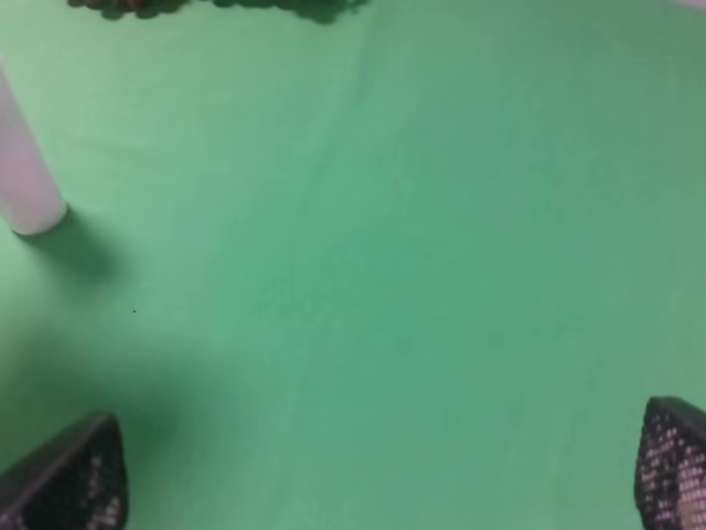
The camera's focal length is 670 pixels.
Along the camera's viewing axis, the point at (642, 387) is 15.0 inches out.
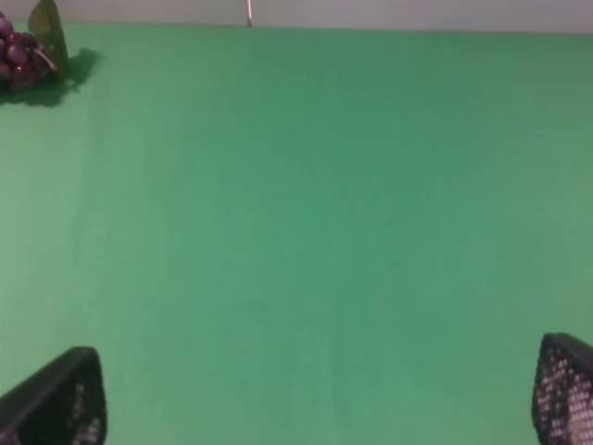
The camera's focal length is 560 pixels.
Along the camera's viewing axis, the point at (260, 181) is 19.6 inches out.
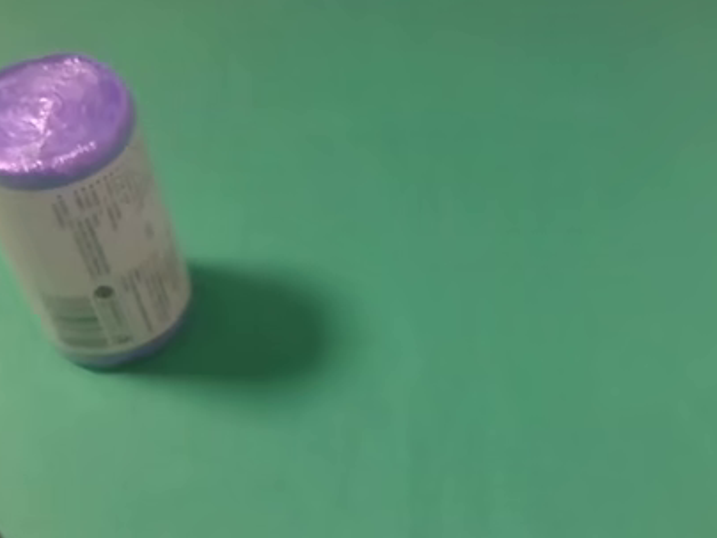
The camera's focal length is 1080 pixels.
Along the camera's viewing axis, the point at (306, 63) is 23.0 inches out.
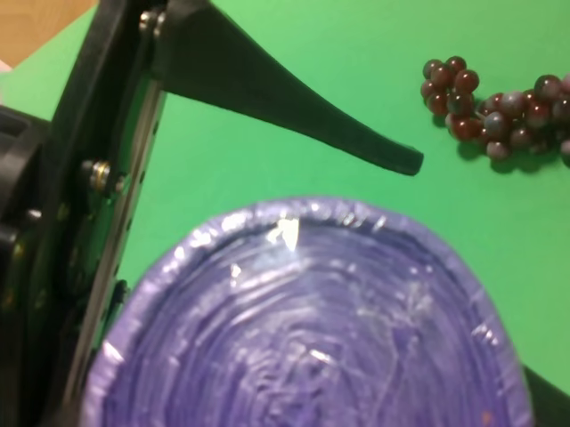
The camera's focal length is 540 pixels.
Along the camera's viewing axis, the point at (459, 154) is 16.8 inches out.
